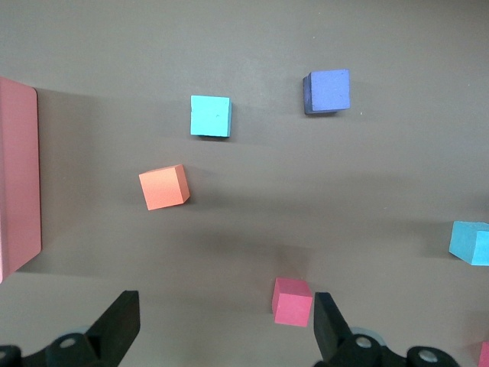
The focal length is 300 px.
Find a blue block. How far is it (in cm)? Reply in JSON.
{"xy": [326, 87], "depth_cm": 44.7}
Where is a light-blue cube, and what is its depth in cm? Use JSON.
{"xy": [211, 111], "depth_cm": 45.2}
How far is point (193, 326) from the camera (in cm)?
58.5
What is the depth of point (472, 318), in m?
0.593
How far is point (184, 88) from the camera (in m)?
0.503
